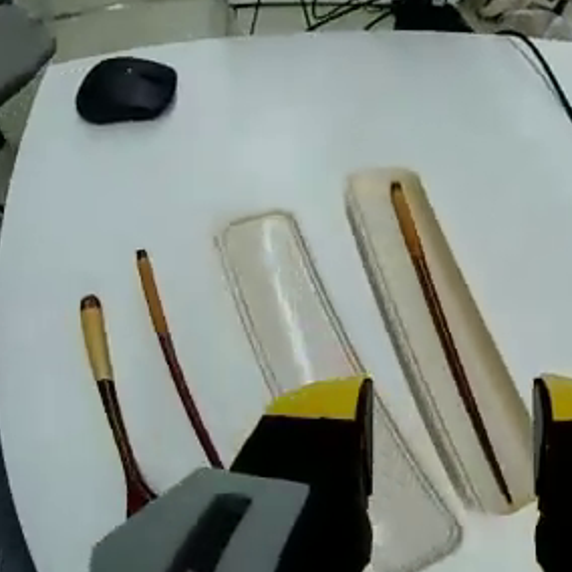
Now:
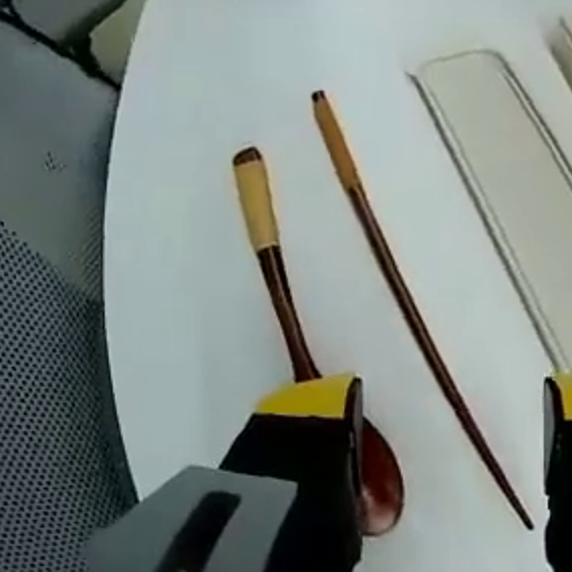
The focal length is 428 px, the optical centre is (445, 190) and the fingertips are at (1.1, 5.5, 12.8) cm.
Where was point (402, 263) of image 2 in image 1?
[198, 401]
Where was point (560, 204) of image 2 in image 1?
[329, 358]
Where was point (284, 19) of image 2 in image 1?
[129, 167]
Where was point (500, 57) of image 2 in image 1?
[292, 218]
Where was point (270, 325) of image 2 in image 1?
[110, 445]
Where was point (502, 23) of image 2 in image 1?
[308, 175]
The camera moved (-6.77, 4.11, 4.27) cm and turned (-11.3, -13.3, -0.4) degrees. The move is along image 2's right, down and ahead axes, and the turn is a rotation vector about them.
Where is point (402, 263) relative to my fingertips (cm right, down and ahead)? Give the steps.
Match in image 1: (198, 401)
Lens distortion: too large to triangulate
Depth by eye ≈ 18.4 cm
Right of the camera = (x - centre x) * depth / focal length = (402 - 445) * 18.4 / 428 = -1.8 cm
Down from the camera = (y - centre y) * depth / focal length = (263 - 190) * 18.4 / 428 = 3.1 cm
From the fingertips = (right, down, depth) - fingertips = (-1.8, 3.1, 18.4) - (1.1, 5.5, 12.8) = (-2.9, -2.4, 5.6) cm
Between the fingers? no
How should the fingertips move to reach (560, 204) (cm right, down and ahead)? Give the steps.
Match in image 1: (329, 358)
Lens distortion: too large to triangulate
Depth by eye ≈ 20.7 cm
Right of the camera = (x - centre x) * depth / focal length = (560 - 445) * 20.7 / 428 = 5.6 cm
Down from the camera = (y - centre y) * depth / focal length = (204 - 190) * 20.7 / 428 = 0.7 cm
From the fingertips = (right, down, depth) - fingertips = (5.6, 0.7, 20.7) - (1.1, 5.5, 12.8) = (4.5, -4.8, 7.9) cm
Between the fingers? no
